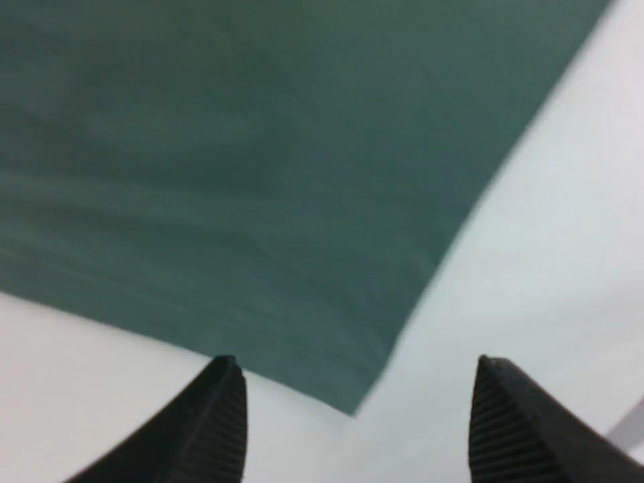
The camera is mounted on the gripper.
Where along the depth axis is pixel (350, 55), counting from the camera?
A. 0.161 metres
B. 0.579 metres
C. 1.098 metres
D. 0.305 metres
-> A. 0.161 metres
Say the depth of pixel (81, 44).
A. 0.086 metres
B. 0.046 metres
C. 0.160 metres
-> C. 0.160 metres
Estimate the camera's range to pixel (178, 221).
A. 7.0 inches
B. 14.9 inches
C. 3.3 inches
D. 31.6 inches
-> A. 7.0 inches
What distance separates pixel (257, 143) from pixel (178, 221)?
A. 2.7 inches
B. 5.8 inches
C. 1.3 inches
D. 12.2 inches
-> C. 1.3 inches
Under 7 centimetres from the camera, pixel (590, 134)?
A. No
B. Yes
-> A. No
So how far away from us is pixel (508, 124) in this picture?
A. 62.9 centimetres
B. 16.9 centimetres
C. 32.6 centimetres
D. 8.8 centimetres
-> B. 16.9 centimetres
